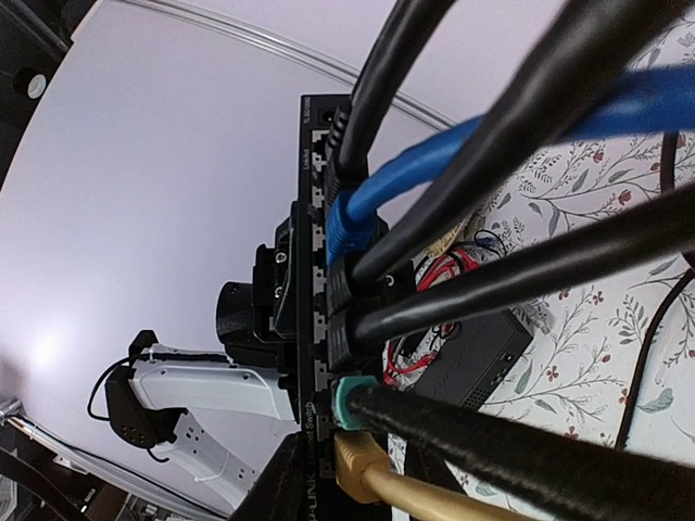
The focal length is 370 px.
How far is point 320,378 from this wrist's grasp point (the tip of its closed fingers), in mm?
22

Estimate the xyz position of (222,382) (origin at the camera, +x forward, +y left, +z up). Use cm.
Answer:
(32.6, 12.1, -11.8)

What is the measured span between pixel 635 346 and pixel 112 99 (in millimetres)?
932

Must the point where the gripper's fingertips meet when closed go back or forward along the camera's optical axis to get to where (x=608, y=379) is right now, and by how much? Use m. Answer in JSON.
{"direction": "forward", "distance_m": 0.125}

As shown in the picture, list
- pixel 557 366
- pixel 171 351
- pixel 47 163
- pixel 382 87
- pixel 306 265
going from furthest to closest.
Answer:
1. pixel 47 163
2. pixel 171 351
3. pixel 557 366
4. pixel 306 265
5. pixel 382 87

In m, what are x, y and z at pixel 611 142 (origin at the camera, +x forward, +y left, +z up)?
(0.302, -0.270, 0.119)

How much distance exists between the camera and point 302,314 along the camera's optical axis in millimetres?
109

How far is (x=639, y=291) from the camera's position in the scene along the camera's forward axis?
0.221 m

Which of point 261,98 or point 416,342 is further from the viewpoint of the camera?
point 261,98

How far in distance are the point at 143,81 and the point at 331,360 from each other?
820 mm

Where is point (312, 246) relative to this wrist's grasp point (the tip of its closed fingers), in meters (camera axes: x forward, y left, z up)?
(0.022, 0.013, 0.056)

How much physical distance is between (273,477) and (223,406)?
308 millimetres

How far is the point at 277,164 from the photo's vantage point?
709mm

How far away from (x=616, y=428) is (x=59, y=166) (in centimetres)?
97.6

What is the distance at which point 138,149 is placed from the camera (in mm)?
655

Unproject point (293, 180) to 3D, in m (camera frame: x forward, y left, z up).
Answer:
(0.716, 0.110, 0.154)

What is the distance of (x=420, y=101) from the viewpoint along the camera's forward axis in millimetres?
722

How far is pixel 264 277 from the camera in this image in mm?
221

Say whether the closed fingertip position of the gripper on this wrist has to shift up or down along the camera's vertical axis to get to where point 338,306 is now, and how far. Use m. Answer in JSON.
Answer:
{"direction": "up", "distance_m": 0.042}

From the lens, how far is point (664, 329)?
188mm

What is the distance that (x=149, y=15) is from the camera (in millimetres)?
639

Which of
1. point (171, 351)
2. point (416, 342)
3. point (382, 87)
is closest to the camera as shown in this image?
point (382, 87)

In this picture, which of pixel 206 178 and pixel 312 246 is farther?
pixel 206 178

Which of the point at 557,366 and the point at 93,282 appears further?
the point at 93,282

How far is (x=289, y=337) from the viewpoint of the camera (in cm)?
19.7

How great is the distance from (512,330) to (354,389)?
0.989 feet

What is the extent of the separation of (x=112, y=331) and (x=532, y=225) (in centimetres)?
78.0
